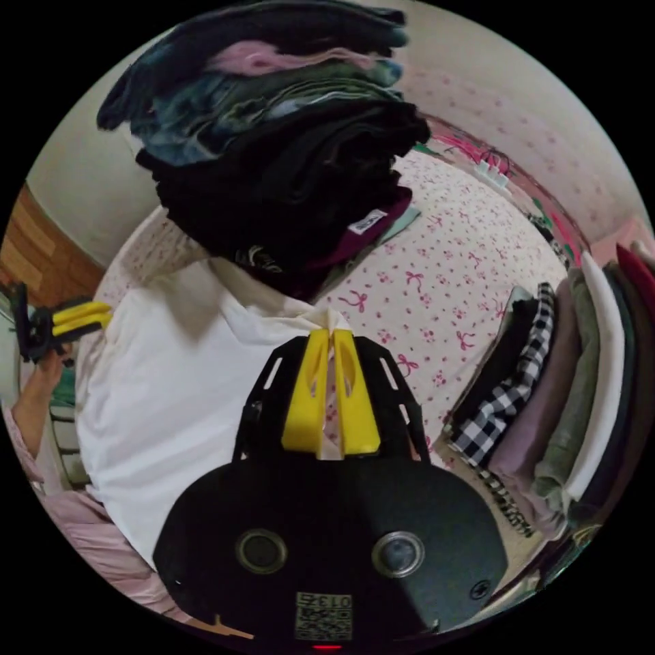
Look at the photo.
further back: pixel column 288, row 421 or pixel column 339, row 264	Pixel column 339, row 264
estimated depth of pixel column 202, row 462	138 mm
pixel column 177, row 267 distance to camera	213 mm
